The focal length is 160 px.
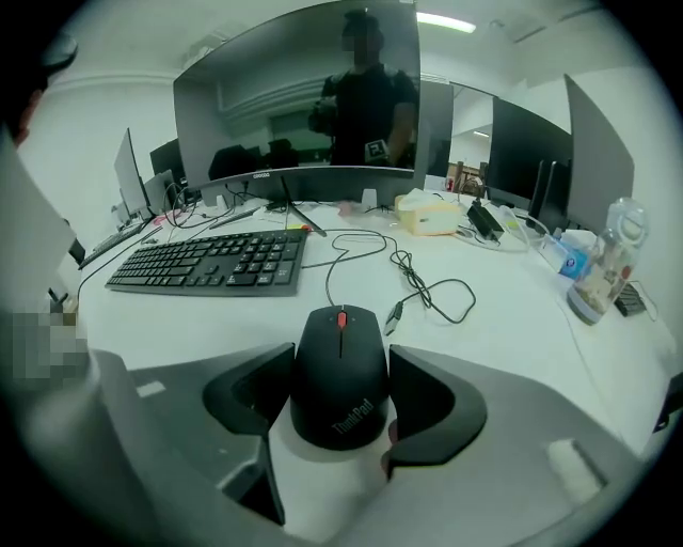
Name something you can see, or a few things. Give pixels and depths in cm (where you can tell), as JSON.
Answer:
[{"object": "black computer mouse", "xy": [339, 391], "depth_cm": 7.4}, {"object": "loose plug", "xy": [393, 316], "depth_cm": 13.2}, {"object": "thin cable", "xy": [356, 239]}]

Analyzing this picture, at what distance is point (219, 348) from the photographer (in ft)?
0.352

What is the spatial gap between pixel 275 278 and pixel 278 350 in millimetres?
88

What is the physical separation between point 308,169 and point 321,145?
52mm

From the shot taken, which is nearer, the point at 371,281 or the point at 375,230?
the point at 371,281

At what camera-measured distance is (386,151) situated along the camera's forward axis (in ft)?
0.769

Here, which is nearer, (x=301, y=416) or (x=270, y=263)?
(x=301, y=416)

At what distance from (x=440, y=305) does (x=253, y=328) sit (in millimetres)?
186

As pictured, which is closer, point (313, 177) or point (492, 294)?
point (492, 294)

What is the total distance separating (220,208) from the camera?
501mm

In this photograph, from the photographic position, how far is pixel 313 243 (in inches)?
10.20

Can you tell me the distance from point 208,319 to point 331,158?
0.305m

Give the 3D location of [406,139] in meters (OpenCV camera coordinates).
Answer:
(0.104, -0.214, 0.215)

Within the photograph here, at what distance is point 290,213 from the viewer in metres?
0.372

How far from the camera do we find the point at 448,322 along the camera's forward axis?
0.137 meters

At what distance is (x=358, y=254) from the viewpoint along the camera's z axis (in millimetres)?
232

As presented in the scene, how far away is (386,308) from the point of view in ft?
0.504

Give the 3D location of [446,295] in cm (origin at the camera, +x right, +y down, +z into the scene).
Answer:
(11.9, 3.1, 16.5)
